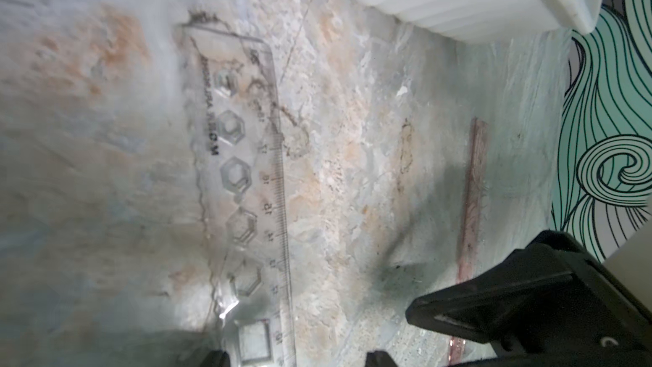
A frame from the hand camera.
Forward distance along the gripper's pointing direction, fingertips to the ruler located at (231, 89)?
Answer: 0.035 m
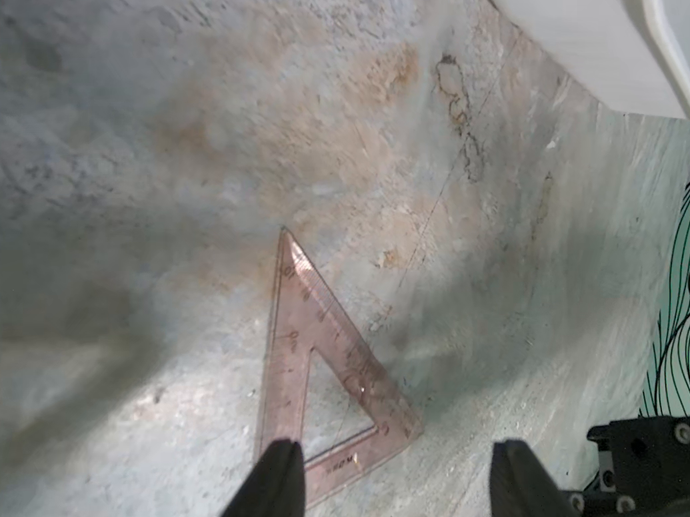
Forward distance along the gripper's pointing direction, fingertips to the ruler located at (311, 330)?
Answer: 0.045 m
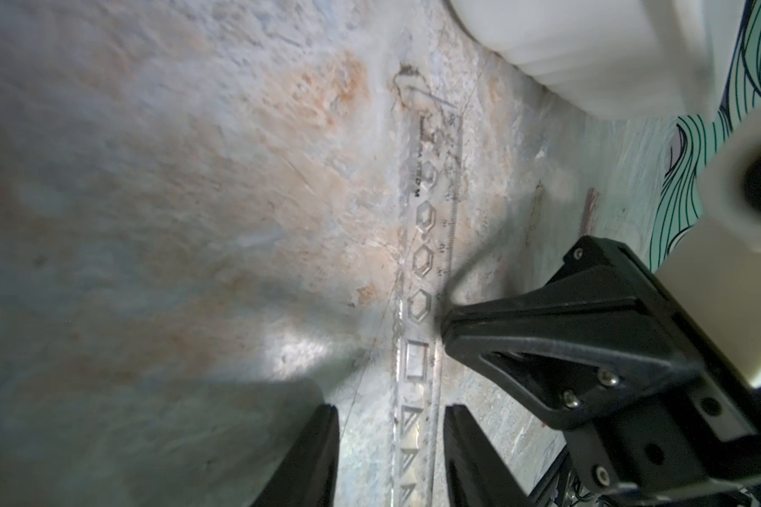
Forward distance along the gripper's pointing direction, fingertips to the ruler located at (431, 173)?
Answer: 0.052 m
